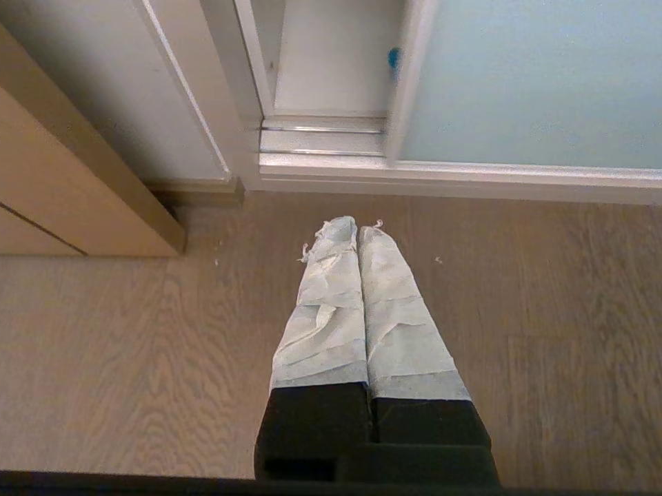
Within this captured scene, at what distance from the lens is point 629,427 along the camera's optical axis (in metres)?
0.66

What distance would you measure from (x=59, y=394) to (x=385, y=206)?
60.4 centimetres

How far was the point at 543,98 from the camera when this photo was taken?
0.55 m

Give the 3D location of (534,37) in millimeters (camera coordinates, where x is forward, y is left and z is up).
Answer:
(456, -201, 210)

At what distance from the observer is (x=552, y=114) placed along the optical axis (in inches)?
22.72

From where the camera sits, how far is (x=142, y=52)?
0.44 metres

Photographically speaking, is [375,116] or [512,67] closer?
[512,67]

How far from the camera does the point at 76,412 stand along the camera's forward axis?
0.66m

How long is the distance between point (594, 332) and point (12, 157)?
2.617 ft

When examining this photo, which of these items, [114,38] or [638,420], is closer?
[114,38]

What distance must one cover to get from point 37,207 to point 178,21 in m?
0.29

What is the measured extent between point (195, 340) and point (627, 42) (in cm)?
66.4

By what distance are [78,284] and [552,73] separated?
29.40 inches

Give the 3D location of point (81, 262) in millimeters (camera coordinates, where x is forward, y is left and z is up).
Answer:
(738, 425, -24)

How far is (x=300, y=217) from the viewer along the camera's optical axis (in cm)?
76.9

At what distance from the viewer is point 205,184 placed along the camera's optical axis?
0.72 meters

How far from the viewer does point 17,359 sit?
0.69 m

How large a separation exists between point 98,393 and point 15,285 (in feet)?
0.80

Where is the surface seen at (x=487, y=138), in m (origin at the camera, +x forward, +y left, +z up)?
(0.638, -0.218, 0.153)

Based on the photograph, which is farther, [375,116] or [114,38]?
[375,116]

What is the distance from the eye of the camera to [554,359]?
2.268 ft
